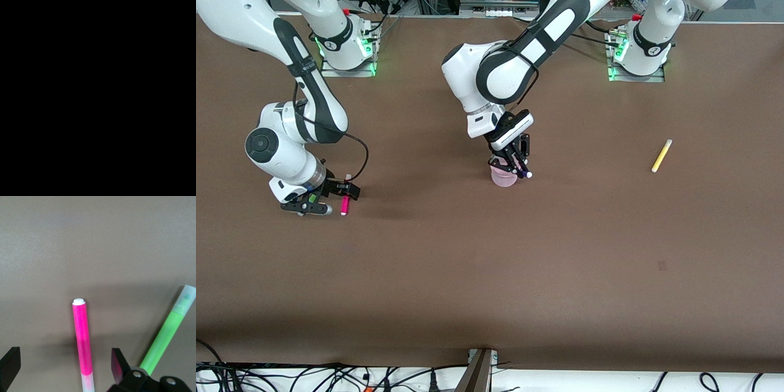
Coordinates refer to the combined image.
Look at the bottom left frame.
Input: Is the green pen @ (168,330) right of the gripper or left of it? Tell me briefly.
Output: Relative to the end effector, the green pen @ (168,330) falls on the right.
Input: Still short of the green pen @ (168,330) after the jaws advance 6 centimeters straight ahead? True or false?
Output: false
